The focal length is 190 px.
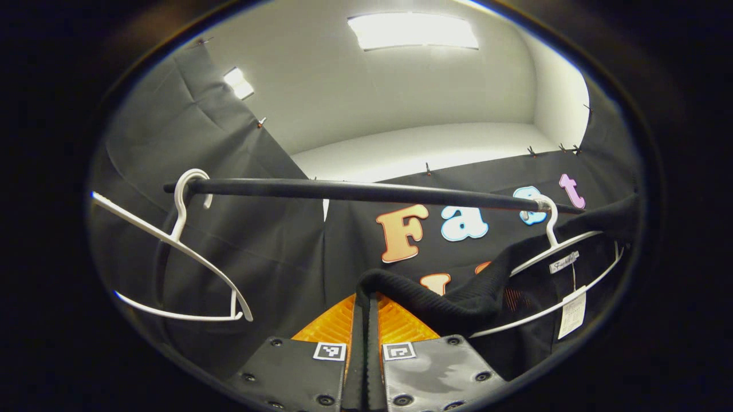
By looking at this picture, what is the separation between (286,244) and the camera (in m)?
0.740

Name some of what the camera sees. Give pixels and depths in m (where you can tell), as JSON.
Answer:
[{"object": "black clothes rail", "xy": [367, 191], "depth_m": 0.155}, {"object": "white paper tag", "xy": [574, 315]}, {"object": "black garment", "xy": [458, 301]}, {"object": "small white neck label", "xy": [564, 262]}]

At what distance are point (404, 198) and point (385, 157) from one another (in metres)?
1.648

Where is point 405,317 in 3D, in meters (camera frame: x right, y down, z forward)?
(0.025, 0.078, 0.095)

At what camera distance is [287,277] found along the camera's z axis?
665 mm

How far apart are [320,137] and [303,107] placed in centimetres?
50.7

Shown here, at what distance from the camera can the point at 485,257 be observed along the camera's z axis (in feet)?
2.032

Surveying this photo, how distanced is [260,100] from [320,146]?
3.486 feet

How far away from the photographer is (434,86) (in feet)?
4.579

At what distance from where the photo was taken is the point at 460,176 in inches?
34.60

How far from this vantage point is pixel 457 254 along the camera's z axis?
2.253ft

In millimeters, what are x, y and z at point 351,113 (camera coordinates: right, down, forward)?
(-150, -1175, 1766)

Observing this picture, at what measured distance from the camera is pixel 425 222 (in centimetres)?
83.7

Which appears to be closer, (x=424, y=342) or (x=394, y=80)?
(x=424, y=342)

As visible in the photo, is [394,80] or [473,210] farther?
[394,80]

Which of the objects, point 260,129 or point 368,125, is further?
point 368,125

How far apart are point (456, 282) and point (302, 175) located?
100.1 cm

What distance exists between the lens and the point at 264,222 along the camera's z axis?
2.157 feet
